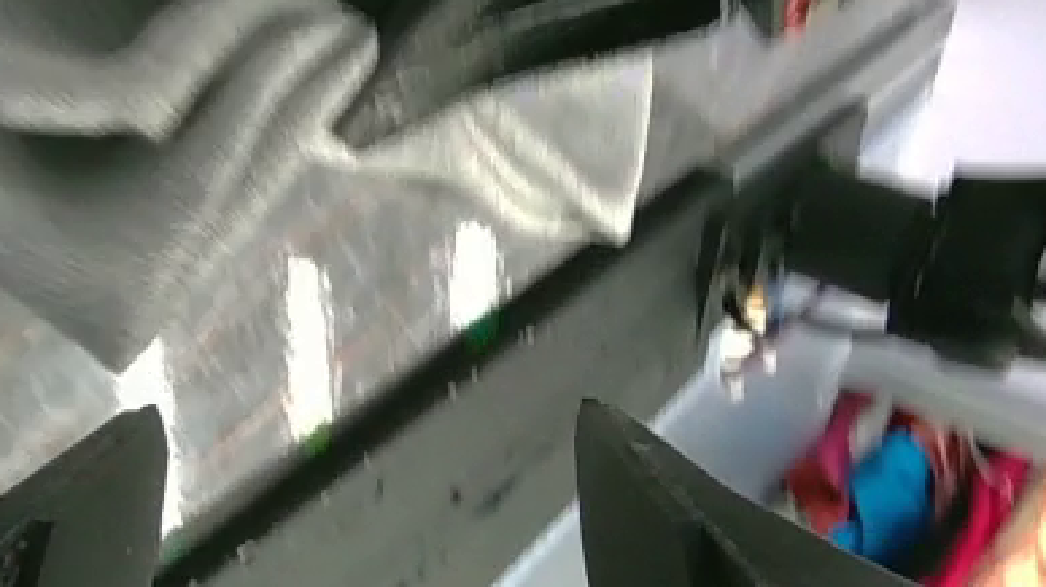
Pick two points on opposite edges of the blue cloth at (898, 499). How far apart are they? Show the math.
Physical size ~ 6.8 cm
Edges: (851, 483), (928, 509)
Apparent size = sqrt((928 - 851)**2 + (509 - 483)**2) = 81 px
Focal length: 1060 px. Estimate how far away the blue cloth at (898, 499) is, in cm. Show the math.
Distance from the camera = focal length * physical size / apparent size = 1060 * 6.8 / 81 = 89.0 cm
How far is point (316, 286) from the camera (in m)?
0.26
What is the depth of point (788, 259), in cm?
52.7
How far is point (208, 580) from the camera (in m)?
0.27
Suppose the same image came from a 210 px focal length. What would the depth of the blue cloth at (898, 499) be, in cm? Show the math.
Distance from the camera = focal length * physical size / apparent size = 210 * 6.8 / 81 = 17.6 cm
